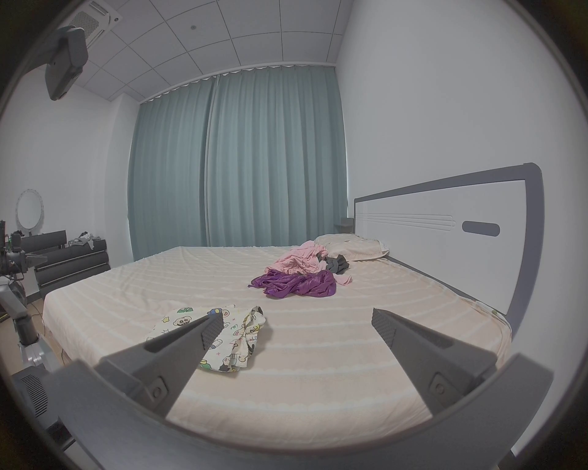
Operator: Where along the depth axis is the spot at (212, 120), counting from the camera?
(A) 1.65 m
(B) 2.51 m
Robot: A
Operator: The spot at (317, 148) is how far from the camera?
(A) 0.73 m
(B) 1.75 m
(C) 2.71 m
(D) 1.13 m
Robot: B
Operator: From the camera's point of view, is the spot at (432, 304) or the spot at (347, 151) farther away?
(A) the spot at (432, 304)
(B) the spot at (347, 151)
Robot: B
